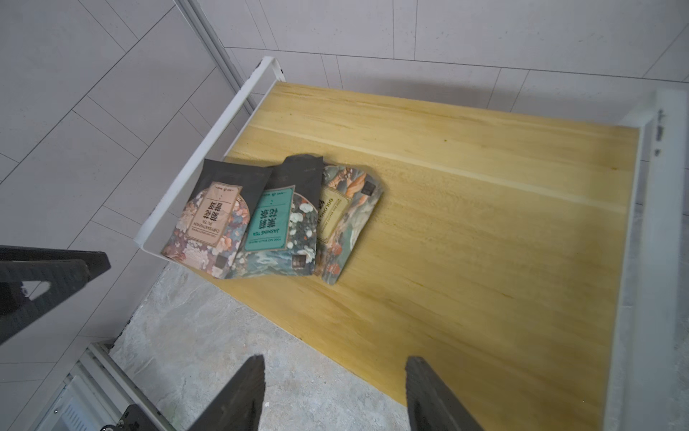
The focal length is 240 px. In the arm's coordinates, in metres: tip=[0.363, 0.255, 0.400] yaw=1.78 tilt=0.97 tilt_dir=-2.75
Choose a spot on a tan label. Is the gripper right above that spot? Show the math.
Tan label: pixel (211, 217)
Where the gripper would land: (356, 366)
Offset right in the picture ≈ -0.113 m
Offset up in the picture ≈ 0.099 m
Picture right, in the arm's axes = (cos(yaw), sin(yaw)) = (cos(1.78), sin(1.78)) = (-0.208, 0.978)
Picture up, in the arm's axes = (-sin(yaw), cos(yaw)) = (-0.978, -0.208)
Move = offset right * picture right + offset up * picture up = -0.113 * (-0.208, 0.978) + 0.099 * (-0.978, -0.208) = (-0.073, -0.131) m
New position = tip + move = (0.363, 0.255) + (-0.073, -0.131) = (0.290, 0.124) m
Distance to move = sqrt((-0.073)^2 + (-0.131)^2) = 0.150 m
Lined up (within 0.02 m)? 0.150 >= 0.02, so no
